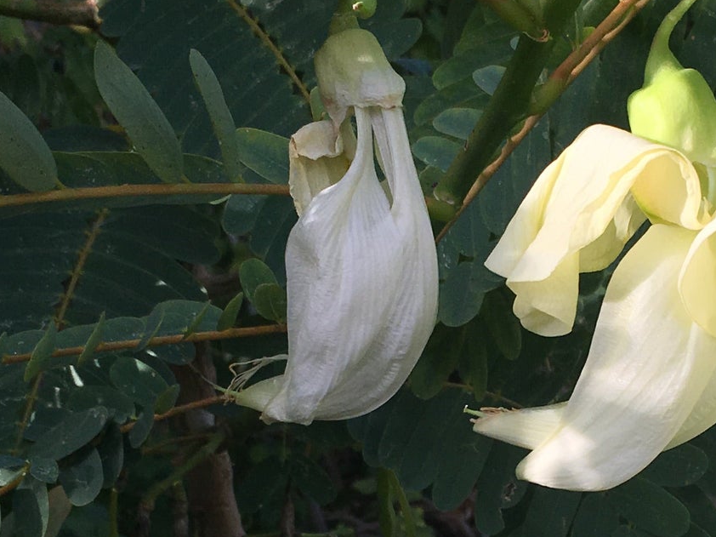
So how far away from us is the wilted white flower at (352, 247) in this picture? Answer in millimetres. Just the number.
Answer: 318
